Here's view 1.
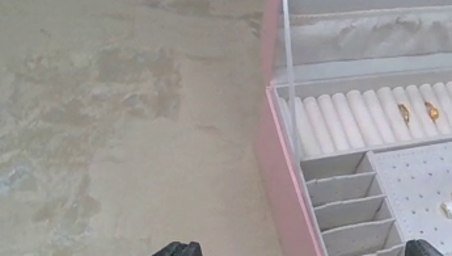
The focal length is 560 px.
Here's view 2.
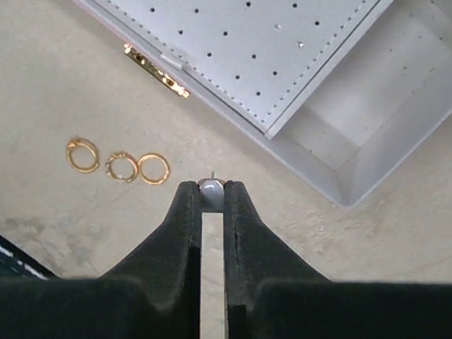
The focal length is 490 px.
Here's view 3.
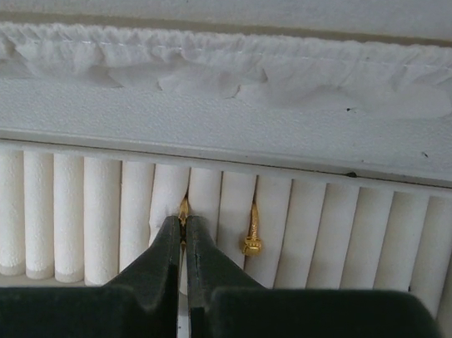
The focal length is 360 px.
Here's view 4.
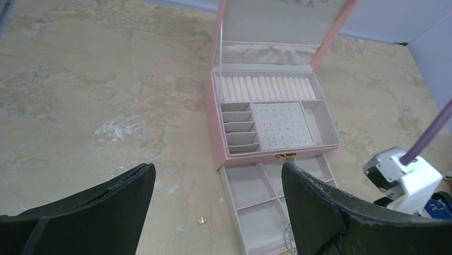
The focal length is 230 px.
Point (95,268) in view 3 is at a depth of 14.5 cm.
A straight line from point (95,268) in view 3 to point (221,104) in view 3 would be 8.5 cm long.
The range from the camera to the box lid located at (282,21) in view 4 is 39.0 cm.
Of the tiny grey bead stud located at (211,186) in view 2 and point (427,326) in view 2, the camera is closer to point (427,326) in view 2.
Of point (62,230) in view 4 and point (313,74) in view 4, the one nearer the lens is point (62,230) in view 4.
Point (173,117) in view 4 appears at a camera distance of 45.3 cm.
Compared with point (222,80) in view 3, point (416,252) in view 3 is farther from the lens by 4.6 cm.
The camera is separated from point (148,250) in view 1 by 44.7 cm.
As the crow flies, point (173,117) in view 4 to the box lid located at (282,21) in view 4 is 26.7 cm.
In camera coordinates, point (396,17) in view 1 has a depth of 44.6 cm.
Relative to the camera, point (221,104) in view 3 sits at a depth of 12.6 cm.
